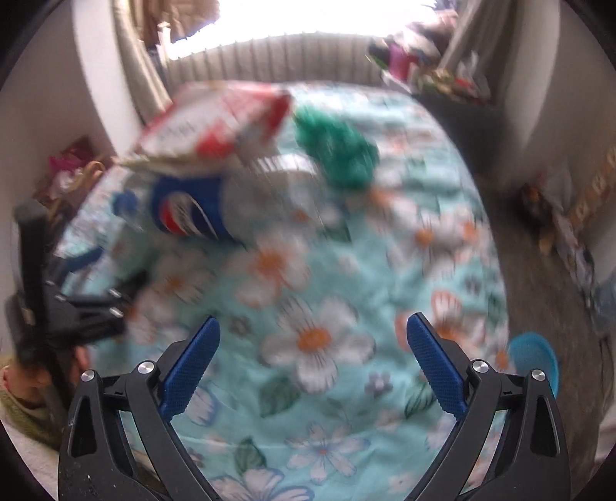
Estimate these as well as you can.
The estimated depth of the surface at x=213, y=389 from the camera is 12.3 centimeters.
Relative to the camera, the surface at x=124, y=312 sits at a depth of 14.9 centimeters.
Measured from the camera, the surface at x=196, y=123 is 15.8 centimeters away.
In camera coordinates, the surface at x=435, y=296 has a depth of 14.5 centimeters.
A string stretched from the surface at x=435, y=296 to the surface at x=511, y=263 would measure 89.9 centimeters.
The scene depth at the surface at x=380, y=267 is 16.1 centimeters.
The scene depth at the surface at x=511, y=263 is 70.4 centimeters.
In camera coordinates, the surface at x=175, y=199 has a depth of 15.7 centimeters.
